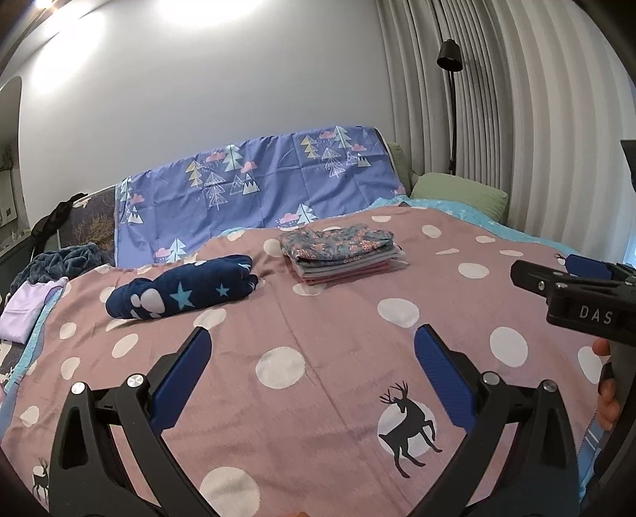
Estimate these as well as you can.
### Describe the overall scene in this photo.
A bed with a pink, white-spotted cover stands in a bedroom with a pale wall and light curtains, and some folded and rolled fabric items lie on it. Black gripper arms with blue pads reach in from the foreground, and part of another gripper is held by a hand at the right edge.

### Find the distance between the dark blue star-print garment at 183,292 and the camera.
Approximately 18.3 in.

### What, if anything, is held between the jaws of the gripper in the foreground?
Nothing, it's empty.

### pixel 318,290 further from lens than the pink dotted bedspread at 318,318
Yes.

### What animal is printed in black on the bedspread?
A deer with antlers is printed on it in black.

